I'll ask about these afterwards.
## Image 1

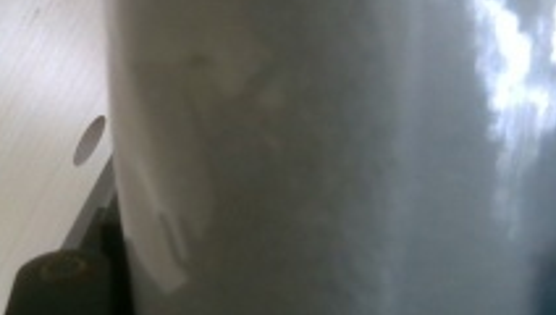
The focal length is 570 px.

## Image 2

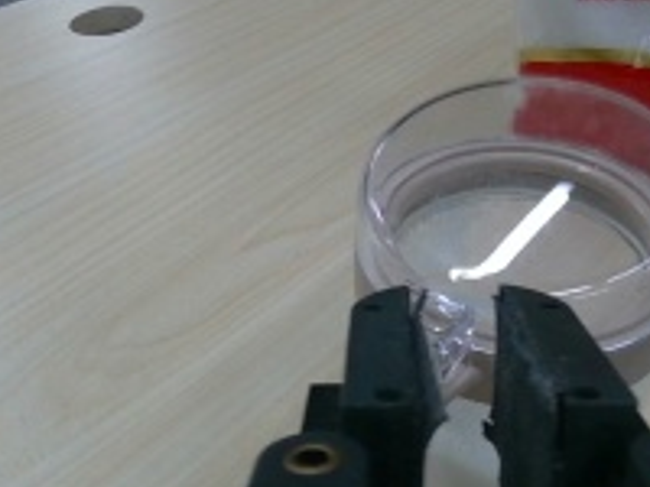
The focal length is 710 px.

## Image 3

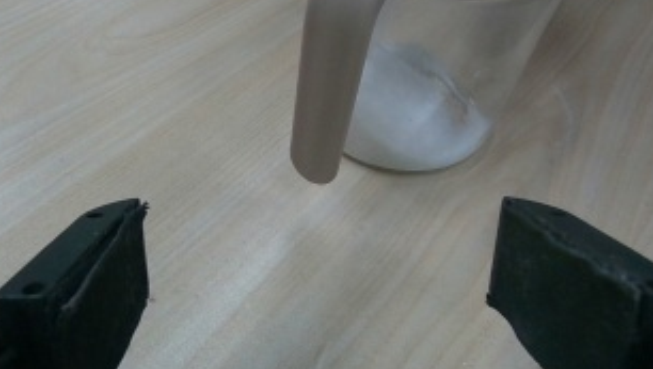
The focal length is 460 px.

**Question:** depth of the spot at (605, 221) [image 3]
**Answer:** 0.183 m

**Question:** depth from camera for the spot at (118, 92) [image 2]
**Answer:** 0.429 m

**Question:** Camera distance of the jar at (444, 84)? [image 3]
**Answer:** 0.160 m

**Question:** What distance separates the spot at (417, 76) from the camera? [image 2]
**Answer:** 0.427 m

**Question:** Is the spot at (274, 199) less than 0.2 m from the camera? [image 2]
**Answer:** nope

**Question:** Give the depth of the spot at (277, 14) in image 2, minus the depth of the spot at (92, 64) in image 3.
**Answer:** 0.295 m

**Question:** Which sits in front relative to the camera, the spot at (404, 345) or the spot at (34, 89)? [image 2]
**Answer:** the spot at (404, 345)

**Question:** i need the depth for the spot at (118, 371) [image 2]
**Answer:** 0.264 m

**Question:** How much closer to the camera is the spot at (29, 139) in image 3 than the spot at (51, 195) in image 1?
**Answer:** 0.285 m

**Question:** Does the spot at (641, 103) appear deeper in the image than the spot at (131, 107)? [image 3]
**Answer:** yep

